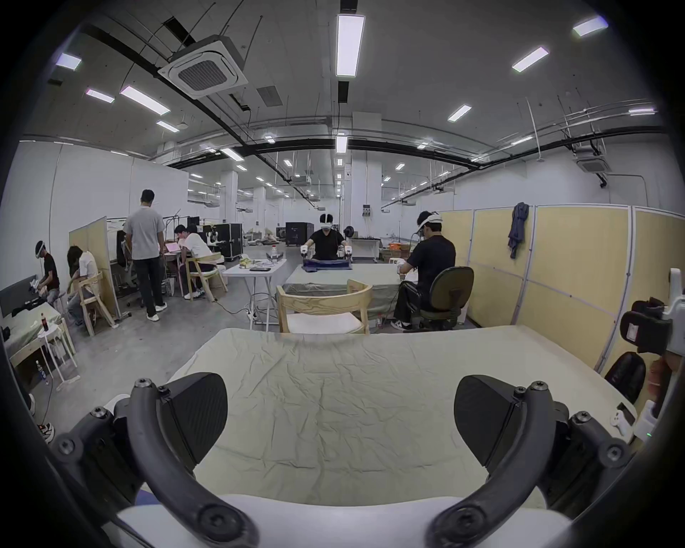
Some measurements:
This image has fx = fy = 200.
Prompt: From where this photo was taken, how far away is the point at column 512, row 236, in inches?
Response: 55.9 in

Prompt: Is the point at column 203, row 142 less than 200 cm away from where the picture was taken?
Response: no

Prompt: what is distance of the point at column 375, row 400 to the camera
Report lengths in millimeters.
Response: 594 mm

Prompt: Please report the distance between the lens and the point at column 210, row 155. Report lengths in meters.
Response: 5.049 m

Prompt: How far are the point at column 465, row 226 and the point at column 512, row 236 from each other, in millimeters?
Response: 954 mm

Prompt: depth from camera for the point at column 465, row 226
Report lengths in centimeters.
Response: 232.9 cm

